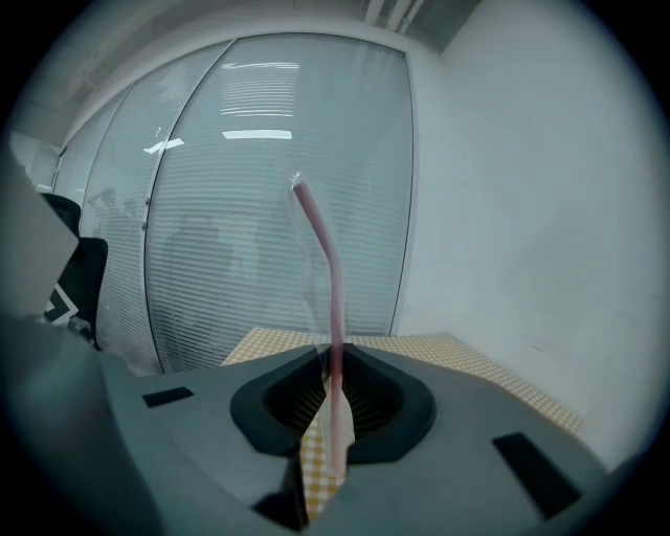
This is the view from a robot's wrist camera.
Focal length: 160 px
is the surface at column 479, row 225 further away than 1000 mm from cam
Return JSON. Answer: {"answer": false}
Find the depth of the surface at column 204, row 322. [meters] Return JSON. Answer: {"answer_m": 0.498}
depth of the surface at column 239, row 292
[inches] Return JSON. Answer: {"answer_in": 20.0}
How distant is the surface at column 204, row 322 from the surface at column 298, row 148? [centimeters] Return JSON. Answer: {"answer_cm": 75.4}
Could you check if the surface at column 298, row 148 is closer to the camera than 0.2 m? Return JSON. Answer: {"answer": false}
